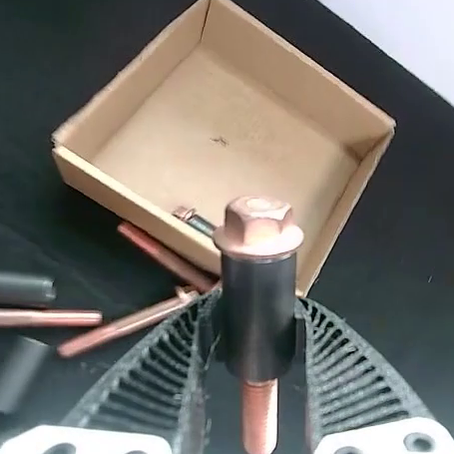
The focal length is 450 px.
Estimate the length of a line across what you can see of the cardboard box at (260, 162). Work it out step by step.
Real size ≈ 16.6 cm
Opposite edges: (119, 73), (347, 217)
Apparent size = √((347 − 119)² + (217 − 73)²) = 270 px
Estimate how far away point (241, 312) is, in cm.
11.5
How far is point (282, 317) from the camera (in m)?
0.117
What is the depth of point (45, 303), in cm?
23.4
